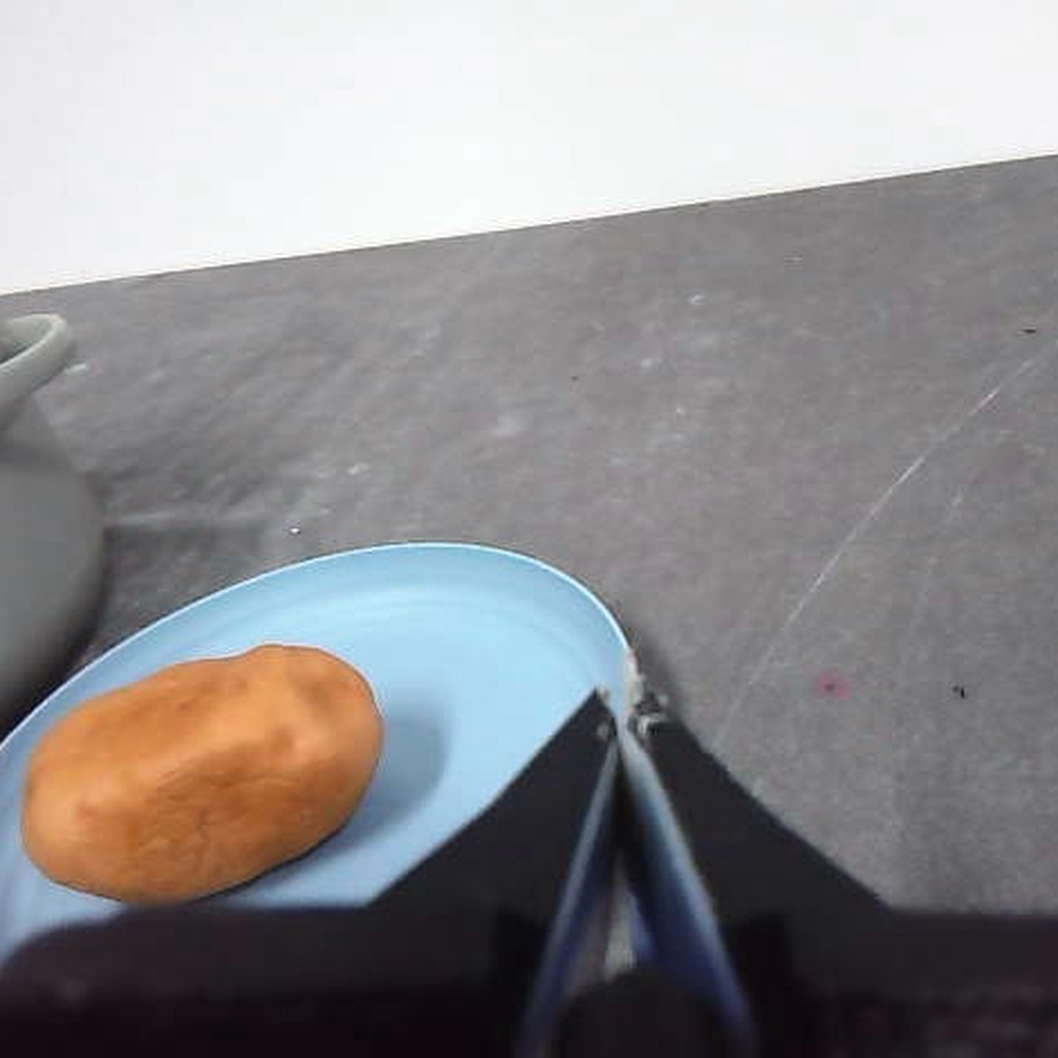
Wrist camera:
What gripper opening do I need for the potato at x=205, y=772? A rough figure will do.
6 cm.
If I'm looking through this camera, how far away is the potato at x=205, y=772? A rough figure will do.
25 cm.
